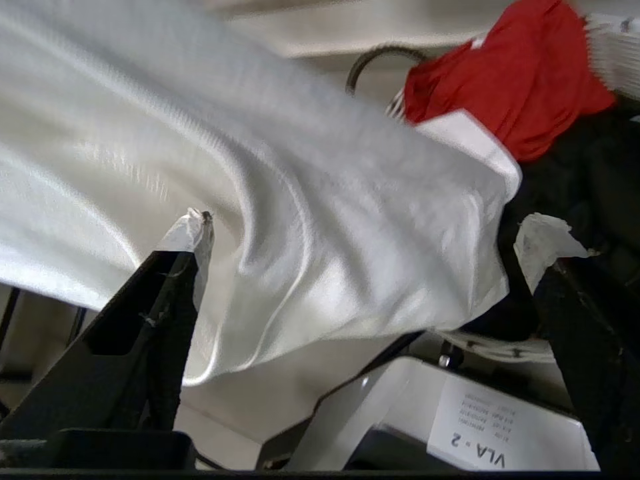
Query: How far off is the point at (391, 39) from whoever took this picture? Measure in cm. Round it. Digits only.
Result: 78
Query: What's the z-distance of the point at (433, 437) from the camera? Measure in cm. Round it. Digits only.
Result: 51
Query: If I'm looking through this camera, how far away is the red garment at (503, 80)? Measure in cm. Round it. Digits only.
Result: 41
